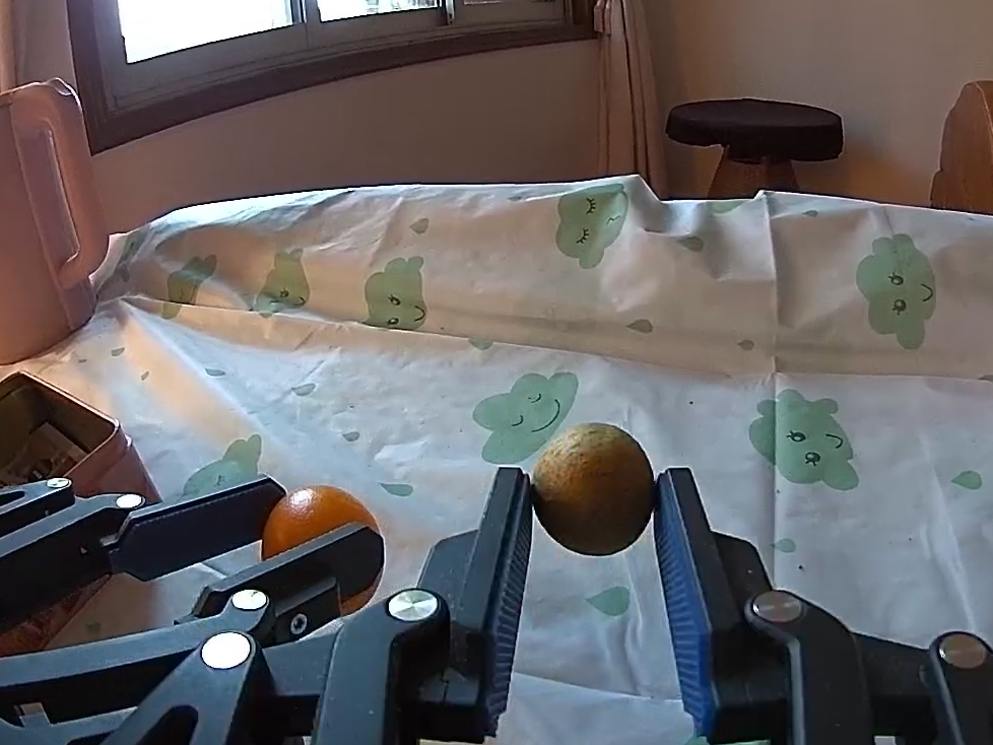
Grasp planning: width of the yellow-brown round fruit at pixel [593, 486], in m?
0.024 meters
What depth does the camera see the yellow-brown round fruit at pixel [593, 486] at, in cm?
11.4 centimeters
